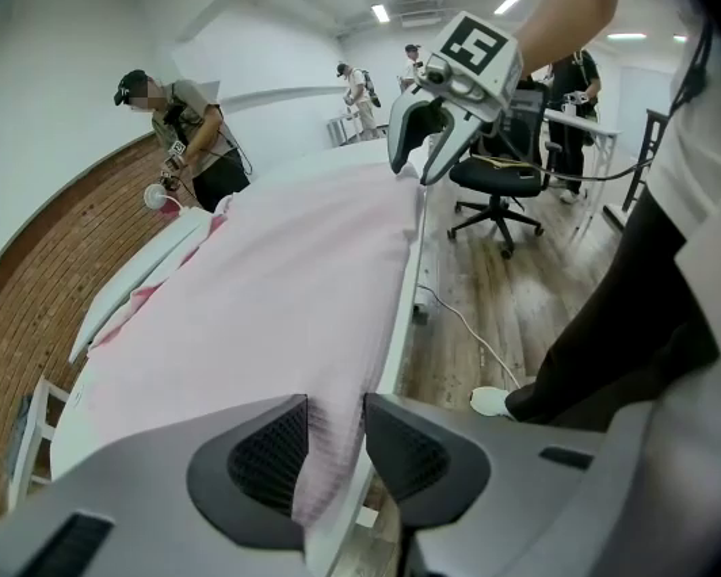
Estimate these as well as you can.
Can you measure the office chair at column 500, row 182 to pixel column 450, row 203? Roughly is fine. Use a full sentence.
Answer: The office chair at column 500, row 182 and pixel column 450, row 203 are 79 centimetres apart.
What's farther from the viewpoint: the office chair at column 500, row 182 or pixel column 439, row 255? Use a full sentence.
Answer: Measured from the camera, the farther of the office chair at column 500, row 182 and pixel column 439, row 255 is pixel column 439, row 255.
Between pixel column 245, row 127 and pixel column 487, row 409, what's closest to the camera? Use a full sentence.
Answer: Measured from the camera, the closer of pixel column 245, row 127 and pixel column 487, row 409 is pixel column 487, row 409.
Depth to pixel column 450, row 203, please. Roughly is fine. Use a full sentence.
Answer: Seen from the camera, pixel column 450, row 203 lies at a depth of 167 centimetres.
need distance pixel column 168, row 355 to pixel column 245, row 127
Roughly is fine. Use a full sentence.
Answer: The straight-line distance between pixel column 168, row 355 and pixel column 245, row 127 is 285 centimetres.
